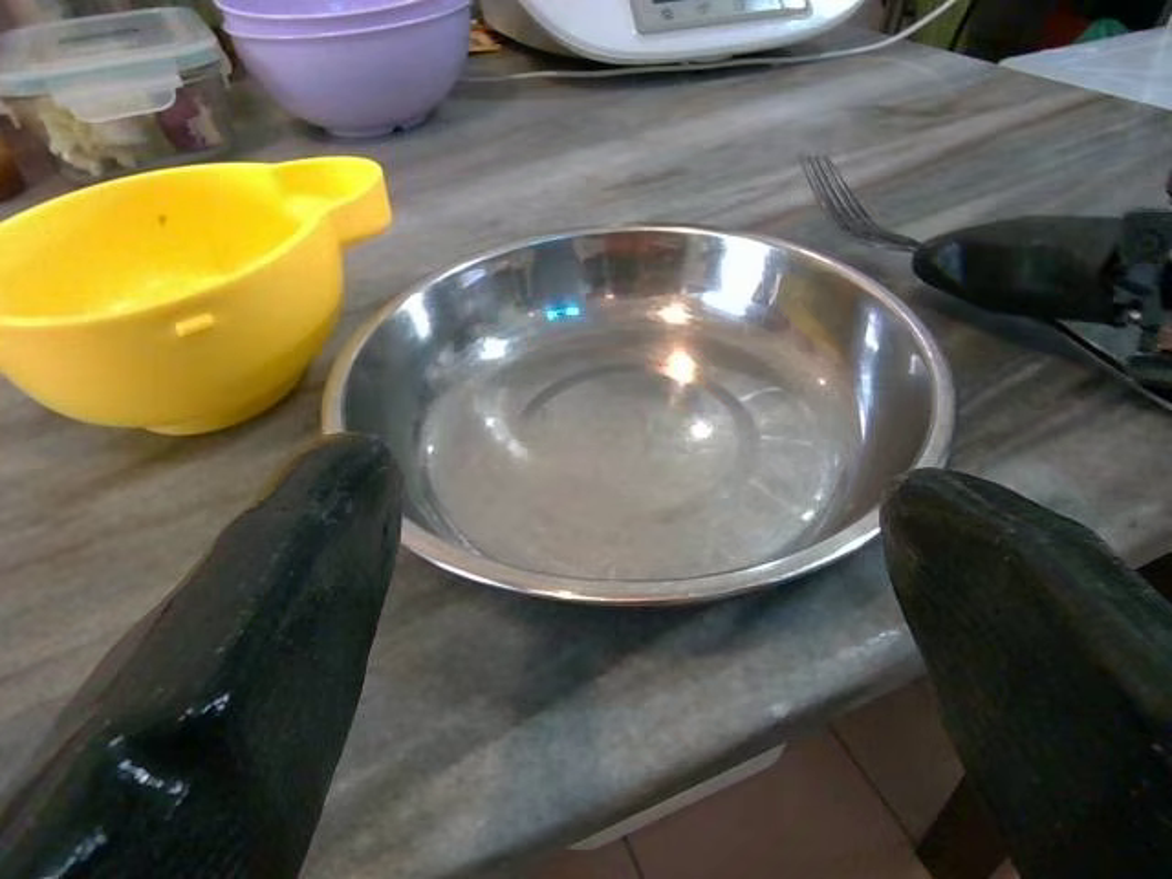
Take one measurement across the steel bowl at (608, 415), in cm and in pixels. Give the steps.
Actual span: about 15.1 cm
Edge pixels: (325, 415), (953, 415)
Apparent span = 953 - 325 = 628 px
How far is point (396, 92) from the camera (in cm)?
41.2
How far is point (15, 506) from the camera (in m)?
0.210
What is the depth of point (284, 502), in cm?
7.5
